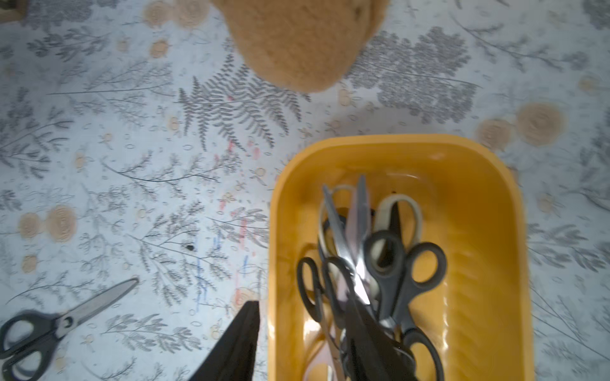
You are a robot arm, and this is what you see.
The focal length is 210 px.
Is the scissors at (51,327) left or right of the gripper, and by how much? No need to be exact. Answer: 265 millimeters left
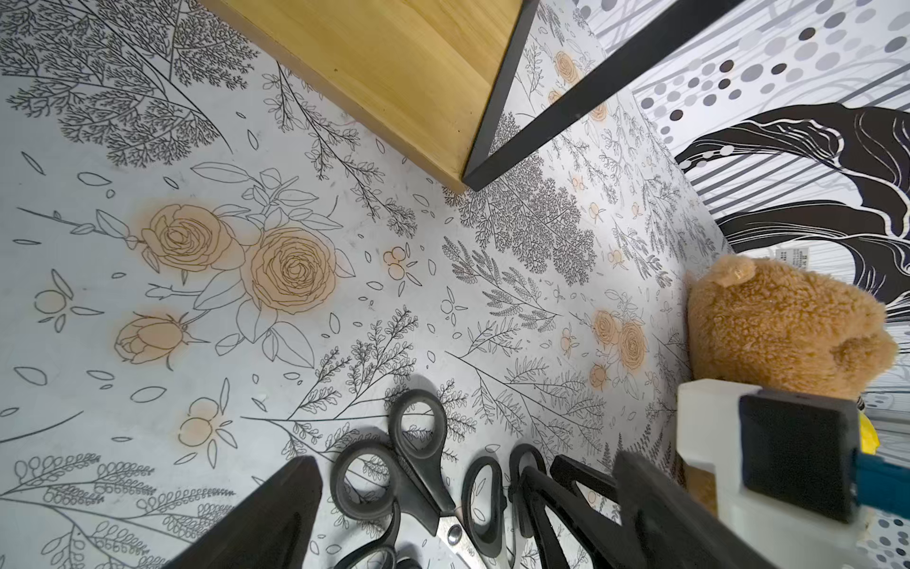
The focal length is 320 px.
Is the brown teddy bear left or right of the gripper, and by how much? No need to be exact. Answer: 273 millimeters right
